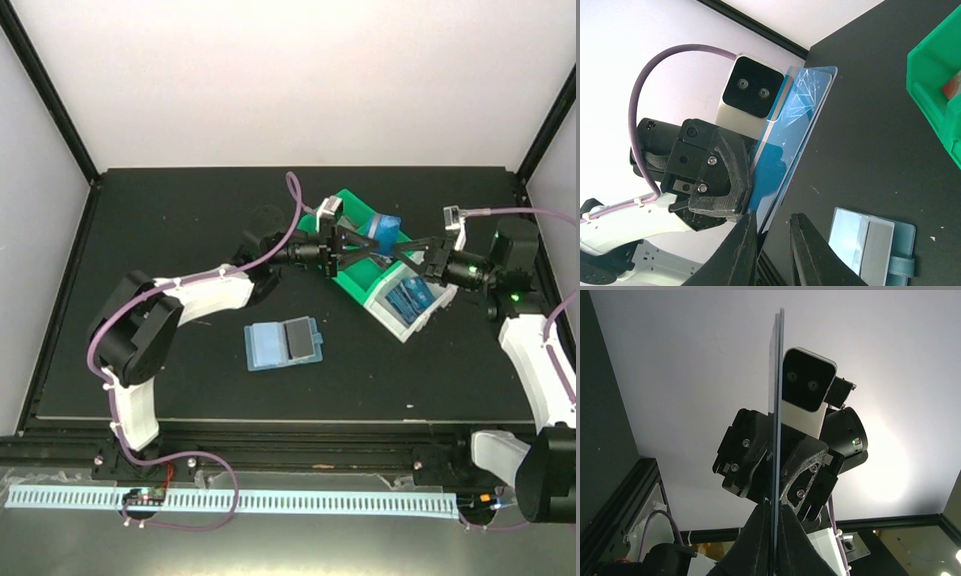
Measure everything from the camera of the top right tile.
Right or left: which way to slide the gripper toward the green bin at (930, 77)?
right
In the direction the gripper is pointing, how far off is the green bin at (930, 77)? Give it in millimeters.
272 millimetres from the fingertips.
In the camera's picture, would you move the gripper up or down to point at the green bin at (930, 77)?
Shift up.
